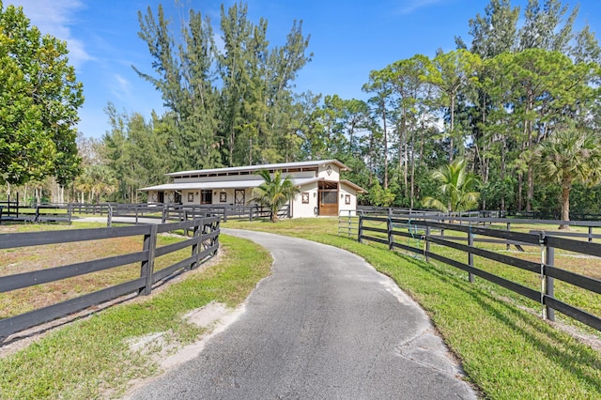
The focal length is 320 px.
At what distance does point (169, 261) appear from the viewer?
8.87 meters

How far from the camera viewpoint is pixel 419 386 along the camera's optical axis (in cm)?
274

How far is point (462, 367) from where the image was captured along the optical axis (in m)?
3.05

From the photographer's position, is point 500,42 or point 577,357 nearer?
point 577,357

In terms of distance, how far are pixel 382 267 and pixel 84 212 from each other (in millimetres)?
31527

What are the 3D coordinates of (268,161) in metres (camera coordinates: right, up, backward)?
(-4.51, 5.29, -44.00)

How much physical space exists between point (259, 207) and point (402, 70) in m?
23.8

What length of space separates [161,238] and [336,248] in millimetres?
7148

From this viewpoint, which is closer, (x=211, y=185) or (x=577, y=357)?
(x=577, y=357)

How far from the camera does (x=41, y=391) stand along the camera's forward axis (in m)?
2.48

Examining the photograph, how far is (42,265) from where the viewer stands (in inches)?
317

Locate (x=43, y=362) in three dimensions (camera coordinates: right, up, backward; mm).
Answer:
(-2343, -1486, -2887)

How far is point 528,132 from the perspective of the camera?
3275 cm

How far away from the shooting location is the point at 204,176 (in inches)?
1454

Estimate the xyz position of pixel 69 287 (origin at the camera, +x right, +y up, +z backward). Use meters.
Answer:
(-4.53, -1.72, -6.20)

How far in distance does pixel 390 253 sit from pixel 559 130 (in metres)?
19.5

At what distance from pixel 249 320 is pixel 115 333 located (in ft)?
5.21

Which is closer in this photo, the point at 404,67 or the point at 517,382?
the point at 517,382

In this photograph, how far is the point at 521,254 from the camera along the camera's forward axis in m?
10.1

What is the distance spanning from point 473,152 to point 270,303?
47749 millimetres

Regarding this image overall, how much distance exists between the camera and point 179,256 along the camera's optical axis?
31.5 ft

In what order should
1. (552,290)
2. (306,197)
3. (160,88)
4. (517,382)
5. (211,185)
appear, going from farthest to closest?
(160,88), (211,185), (306,197), (552,290), (517,382)

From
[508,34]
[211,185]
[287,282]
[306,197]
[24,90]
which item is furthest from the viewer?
[508,34]
